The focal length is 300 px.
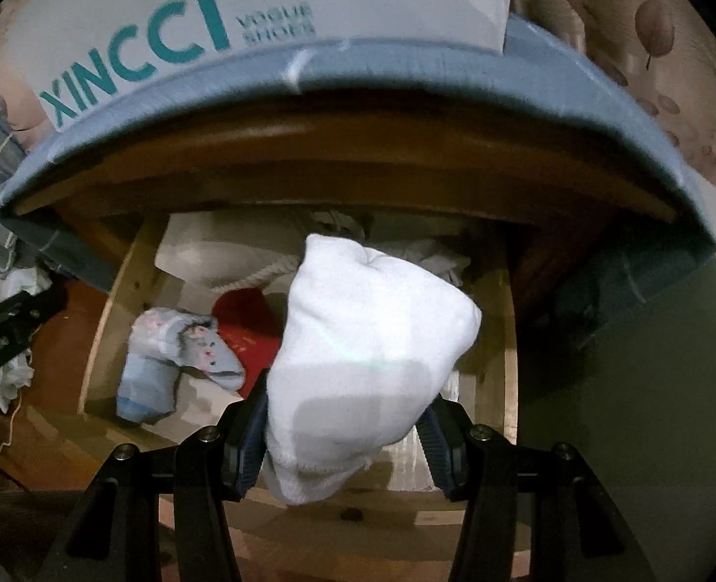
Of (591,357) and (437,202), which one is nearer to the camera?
(437,202)

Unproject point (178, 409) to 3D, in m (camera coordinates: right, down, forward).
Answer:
(-0.176, 0.117, 0.244)

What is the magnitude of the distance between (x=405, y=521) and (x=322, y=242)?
0.169 metres

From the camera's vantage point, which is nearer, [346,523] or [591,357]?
[346,523]

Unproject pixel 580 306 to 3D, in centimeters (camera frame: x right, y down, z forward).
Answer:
(16.7, 1.1, 18.2)

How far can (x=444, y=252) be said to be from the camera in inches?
8.94

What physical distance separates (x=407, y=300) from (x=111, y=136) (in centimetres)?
11.9

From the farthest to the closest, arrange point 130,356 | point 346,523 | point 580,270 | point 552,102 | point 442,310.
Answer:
point 130,356, point 580,270, point 346,523, point 442,310, point 552,102

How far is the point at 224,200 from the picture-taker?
16.7 centimetres

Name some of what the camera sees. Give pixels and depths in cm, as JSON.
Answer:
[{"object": "open wooden drawer", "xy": [101, 338], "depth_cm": 20.9}]

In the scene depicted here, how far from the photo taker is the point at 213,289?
29.0cm

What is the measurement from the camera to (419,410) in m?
0.083

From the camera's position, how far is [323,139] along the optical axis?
0.296ft

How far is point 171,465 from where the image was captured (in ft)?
0.203

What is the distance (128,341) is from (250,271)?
0.513ft

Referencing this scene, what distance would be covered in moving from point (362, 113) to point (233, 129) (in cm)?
4.5

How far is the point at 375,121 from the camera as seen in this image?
0.083 m

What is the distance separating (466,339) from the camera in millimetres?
86
